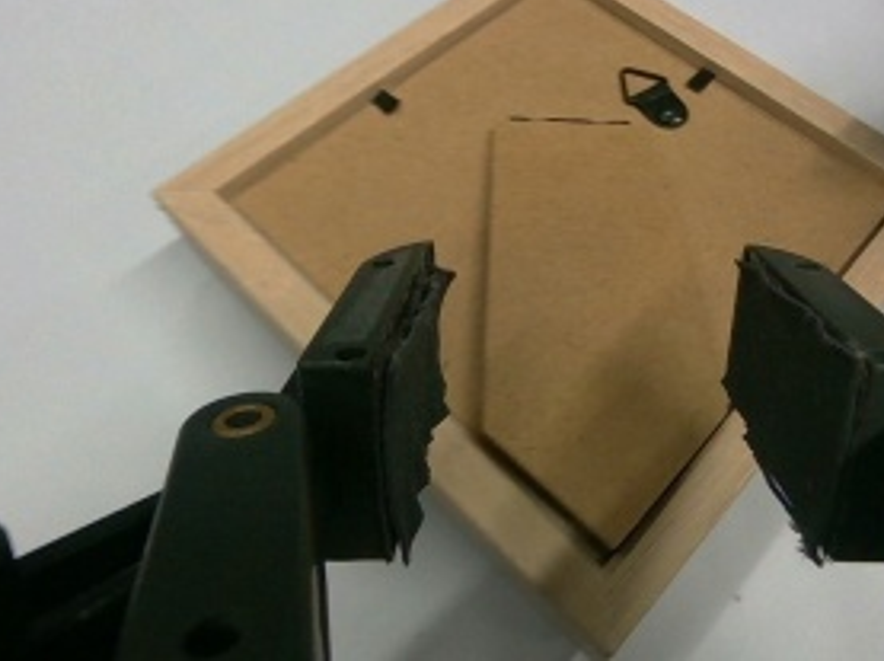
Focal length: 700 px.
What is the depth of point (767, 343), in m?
0.087
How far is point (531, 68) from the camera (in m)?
0.163
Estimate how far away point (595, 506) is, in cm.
11.0
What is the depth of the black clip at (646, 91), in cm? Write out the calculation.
Physical span ≈ 2.0 cm
Endpoints: (620, 72), (687, 120)
Span in pixels = √((687 - 620)² + (120 - 72)²) = 82 px
Distance from the camera = focal length · physical span / span in pixels = 700 · 2.0 / 82 = 17.1 cm
